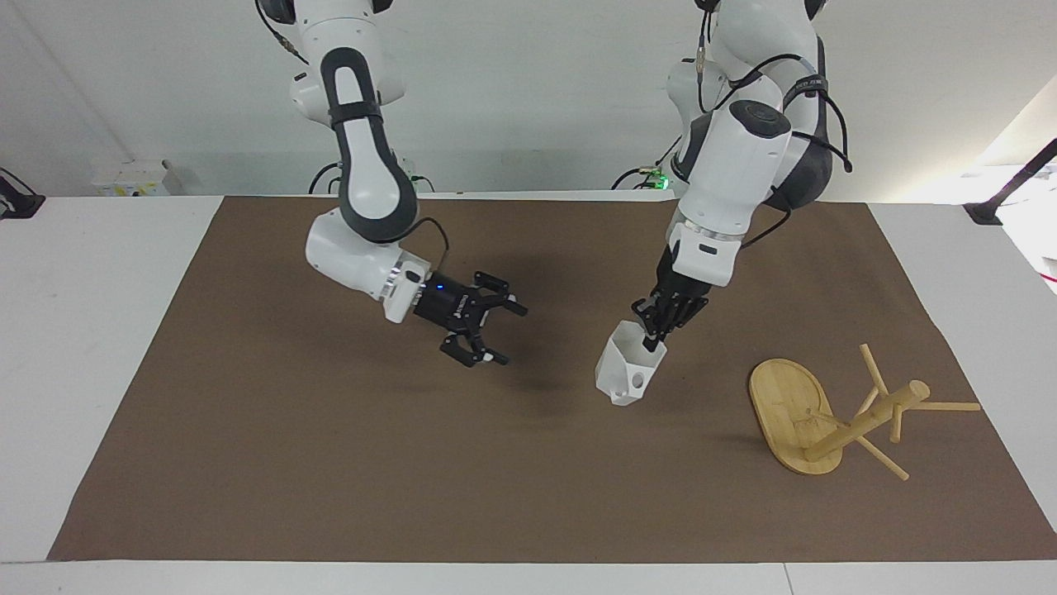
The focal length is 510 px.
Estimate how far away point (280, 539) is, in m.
0.791
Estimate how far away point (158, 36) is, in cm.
150.2
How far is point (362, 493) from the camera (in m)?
0.836
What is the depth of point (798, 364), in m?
0.977
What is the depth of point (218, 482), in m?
0.839
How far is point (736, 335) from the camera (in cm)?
101.8
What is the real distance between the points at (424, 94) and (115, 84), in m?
0.971
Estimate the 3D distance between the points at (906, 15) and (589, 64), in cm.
95.8
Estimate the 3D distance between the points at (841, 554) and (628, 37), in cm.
143.1
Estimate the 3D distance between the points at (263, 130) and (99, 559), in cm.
142.7
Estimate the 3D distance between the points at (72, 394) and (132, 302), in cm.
20.5
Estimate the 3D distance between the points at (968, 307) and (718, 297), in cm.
54.2
